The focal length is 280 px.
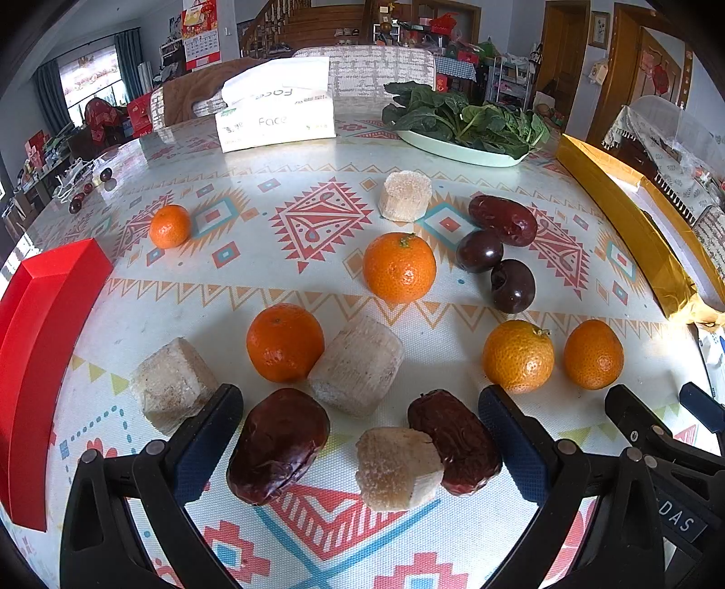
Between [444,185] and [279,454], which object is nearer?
[279,454]

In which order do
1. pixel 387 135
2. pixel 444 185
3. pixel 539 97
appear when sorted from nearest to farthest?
pixel 444 185, pixel 387 135, pixel 539 97

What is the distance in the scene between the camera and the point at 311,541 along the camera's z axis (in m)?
0.078

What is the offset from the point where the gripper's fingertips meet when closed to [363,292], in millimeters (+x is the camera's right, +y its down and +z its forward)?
(1, -41, 18)

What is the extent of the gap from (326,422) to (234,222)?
0.542ft

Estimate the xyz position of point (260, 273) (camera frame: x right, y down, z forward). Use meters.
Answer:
(-0.060, -0.019, 0.157)

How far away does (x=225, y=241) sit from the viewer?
0.176 meters

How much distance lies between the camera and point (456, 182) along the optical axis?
225 mm

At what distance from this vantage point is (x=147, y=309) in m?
0.141

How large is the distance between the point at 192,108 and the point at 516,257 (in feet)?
3.080

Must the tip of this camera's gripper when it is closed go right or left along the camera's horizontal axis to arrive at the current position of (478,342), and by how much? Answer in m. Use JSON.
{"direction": "right", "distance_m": 0.059}

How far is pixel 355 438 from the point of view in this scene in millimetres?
104

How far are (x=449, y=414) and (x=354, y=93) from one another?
821 millimetres

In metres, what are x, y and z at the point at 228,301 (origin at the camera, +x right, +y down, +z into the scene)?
(-0.075, -0.002, 0.145)

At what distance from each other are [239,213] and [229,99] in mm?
192

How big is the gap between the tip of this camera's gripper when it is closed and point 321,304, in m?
0.043

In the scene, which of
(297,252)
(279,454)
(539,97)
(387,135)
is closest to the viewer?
(279,454)

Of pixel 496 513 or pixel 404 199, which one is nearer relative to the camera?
pixel 496 513

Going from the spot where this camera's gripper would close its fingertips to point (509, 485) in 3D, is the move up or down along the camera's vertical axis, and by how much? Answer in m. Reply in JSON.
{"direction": "down", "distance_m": 0.042}

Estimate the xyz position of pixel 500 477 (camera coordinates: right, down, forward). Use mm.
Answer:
(59, 73, 91)

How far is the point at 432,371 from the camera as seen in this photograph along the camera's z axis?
0.122 m

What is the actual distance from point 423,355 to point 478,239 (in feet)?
0.228

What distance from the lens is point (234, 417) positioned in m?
0.097

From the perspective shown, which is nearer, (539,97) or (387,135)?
(387,135)

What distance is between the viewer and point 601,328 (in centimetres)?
9.8

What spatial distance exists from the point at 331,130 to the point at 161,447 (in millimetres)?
322

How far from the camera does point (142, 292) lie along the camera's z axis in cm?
15.0
